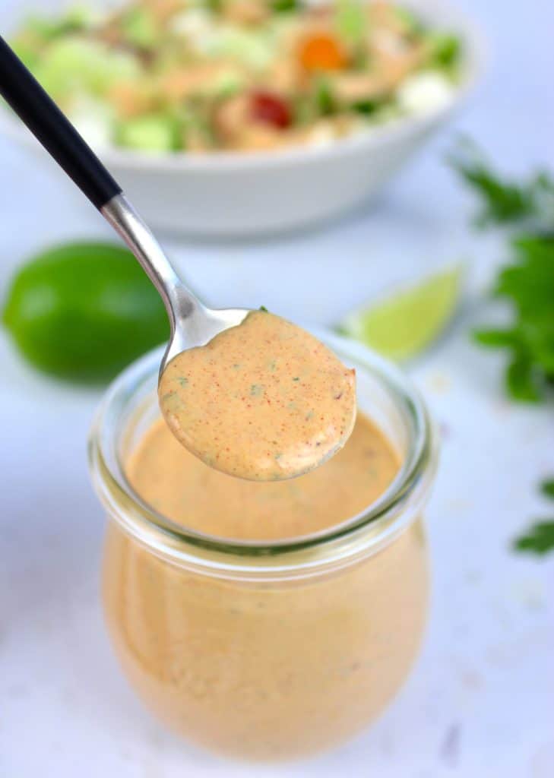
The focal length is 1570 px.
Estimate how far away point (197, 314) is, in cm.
31.9
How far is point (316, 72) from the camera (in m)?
0.603
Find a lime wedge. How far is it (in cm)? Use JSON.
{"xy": [406, 316], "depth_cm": 48.3}
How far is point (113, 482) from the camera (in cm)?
32.0
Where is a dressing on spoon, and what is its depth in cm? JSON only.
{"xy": [259, 400], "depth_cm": 30.8}
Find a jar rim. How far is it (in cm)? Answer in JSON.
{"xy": [268, 551], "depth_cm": 30.1}
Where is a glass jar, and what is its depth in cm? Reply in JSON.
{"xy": [267, 598], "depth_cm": 31.2}
